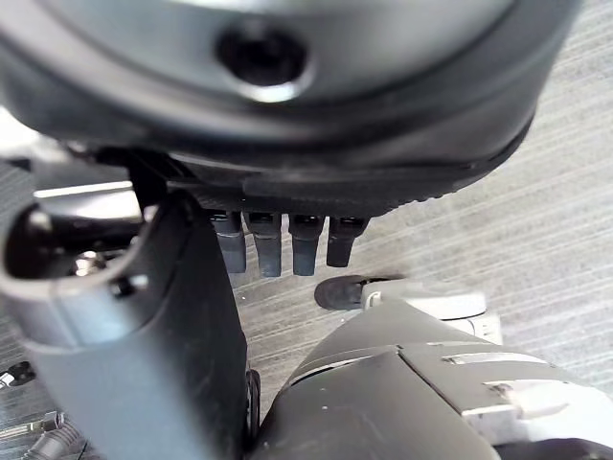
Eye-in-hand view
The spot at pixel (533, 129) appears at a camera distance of 529 millimeters.
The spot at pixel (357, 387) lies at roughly 94 millimeters from the camera.
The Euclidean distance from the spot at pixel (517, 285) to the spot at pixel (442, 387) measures 564 millimeters.
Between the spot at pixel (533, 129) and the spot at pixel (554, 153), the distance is 56 millimeters.
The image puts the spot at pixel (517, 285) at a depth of 530 millimeters.
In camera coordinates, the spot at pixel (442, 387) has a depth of 87 millimeters.
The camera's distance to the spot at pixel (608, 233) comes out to 502 millimeters.
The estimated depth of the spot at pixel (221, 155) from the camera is 55 millimeters.
